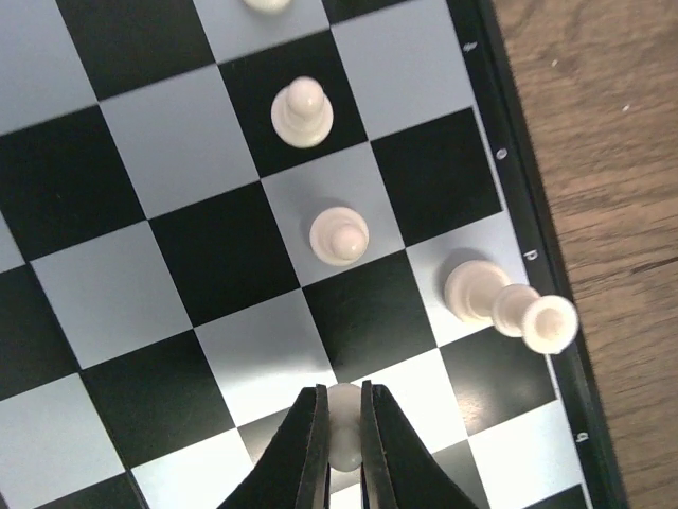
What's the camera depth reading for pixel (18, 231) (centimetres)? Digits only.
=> 10.6
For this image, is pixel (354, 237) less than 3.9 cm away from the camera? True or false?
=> false
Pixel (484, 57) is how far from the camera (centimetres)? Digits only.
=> 11.7
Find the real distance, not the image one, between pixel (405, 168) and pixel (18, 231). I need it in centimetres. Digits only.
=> 10.4
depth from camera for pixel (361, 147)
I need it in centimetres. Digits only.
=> 11.5
